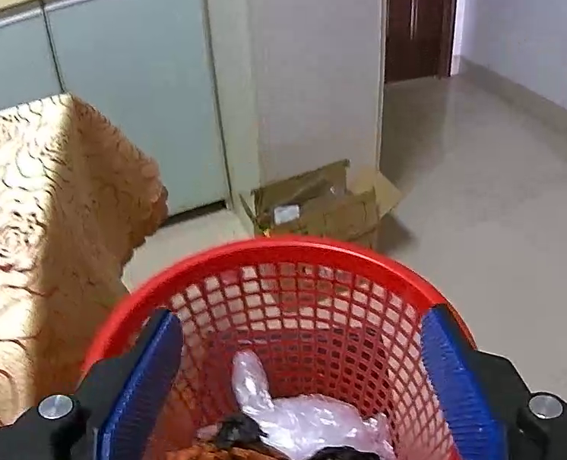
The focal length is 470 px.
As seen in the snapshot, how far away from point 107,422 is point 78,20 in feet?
3.50

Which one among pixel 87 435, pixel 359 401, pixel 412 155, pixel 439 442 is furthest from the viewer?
pixel 412 155

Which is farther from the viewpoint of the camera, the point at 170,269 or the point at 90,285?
the point at 90,285

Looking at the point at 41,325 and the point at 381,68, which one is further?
the point at 381,68

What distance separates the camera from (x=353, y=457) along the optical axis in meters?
0.21

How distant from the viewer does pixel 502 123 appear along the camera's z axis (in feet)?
5.79

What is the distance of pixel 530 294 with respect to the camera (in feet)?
3.55

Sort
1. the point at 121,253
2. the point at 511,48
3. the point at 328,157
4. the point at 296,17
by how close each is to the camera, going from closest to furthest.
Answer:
the point at 121,253, the point at 296,17, the point at 328,157, the point at 511,48

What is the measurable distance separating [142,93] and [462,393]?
3.702 ft

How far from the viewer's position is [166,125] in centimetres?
116.4

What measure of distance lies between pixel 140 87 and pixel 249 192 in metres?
0.38

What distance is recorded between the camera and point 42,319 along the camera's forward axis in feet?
0.84

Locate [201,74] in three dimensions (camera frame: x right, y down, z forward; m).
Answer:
(-0.208, -0.388, 1.119)

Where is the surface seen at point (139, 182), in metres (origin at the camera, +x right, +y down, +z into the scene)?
(-0.205, -0.066, 0.643)

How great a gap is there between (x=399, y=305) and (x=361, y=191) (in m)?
0.80

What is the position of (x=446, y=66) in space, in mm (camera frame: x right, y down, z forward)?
(824, -824, 2167)

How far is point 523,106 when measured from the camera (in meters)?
1.86

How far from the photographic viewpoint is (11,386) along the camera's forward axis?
211 millimetres

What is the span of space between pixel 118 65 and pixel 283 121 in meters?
0.42

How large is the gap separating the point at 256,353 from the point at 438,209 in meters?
1.16

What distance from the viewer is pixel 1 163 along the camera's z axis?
394mm

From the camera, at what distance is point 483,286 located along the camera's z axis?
1.12 m

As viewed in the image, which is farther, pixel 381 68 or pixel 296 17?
pixel 381 68
